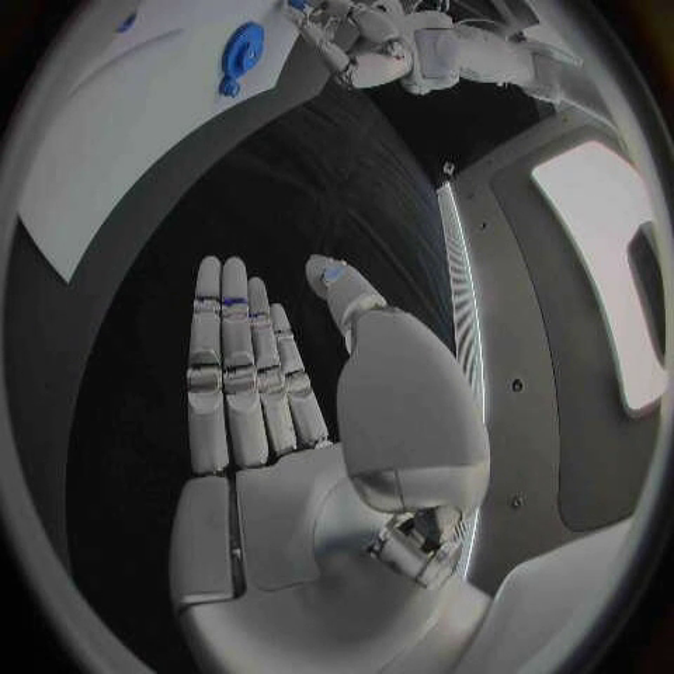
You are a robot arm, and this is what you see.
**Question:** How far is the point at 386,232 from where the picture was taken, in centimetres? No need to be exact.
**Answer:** 114cm

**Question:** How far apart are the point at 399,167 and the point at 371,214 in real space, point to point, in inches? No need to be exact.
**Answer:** 42in

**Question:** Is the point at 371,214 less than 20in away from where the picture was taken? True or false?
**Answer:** false

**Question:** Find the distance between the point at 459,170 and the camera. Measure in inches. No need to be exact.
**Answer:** 85in

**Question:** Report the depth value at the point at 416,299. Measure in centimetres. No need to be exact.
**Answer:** 125cm

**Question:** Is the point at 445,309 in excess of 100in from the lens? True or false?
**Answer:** false

